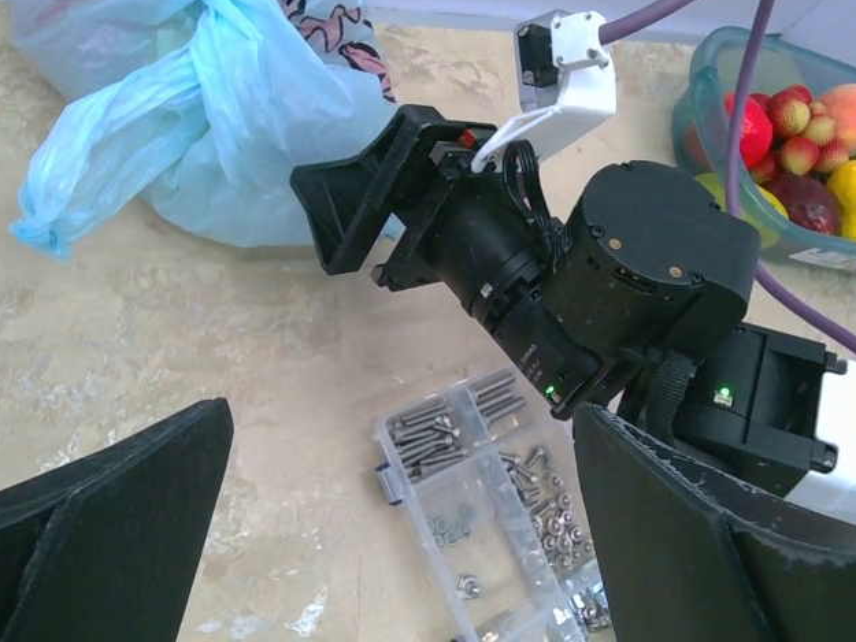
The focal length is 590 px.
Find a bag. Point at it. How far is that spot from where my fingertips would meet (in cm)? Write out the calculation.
Where the fingertips would meet: at (399, 415), depth ≈ 14.8 cm
Bag: at (189, 136), depth ≈ 32.0 cm
Ahead = object depth - fingertip depth = 32.0 - 14.8 = 17.2 cm
Right of the fingertips ≈ -12.4 cm
Down from the fingertips ≈ -12.4 cm
Total distance = √(ahead² + right² + down²) = √(17.2² + (-12.4)² + (-12.4)²) = 24.6 cm
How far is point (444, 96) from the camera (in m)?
0.53
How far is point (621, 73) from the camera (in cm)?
64.1
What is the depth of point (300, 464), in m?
0.38
